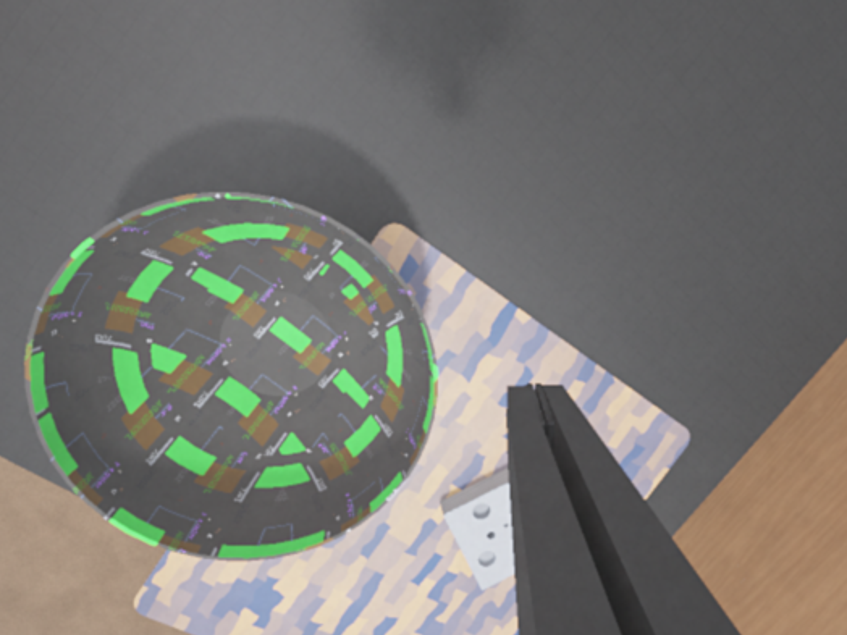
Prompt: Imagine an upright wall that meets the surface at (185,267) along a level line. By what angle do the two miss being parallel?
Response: 38 degrees.

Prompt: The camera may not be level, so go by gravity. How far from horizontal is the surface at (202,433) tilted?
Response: 49 degrees.

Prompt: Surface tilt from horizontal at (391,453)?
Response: 75 degrees.

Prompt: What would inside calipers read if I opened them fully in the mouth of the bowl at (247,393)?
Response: 226 mm.

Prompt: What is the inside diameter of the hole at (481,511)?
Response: 17 mm.

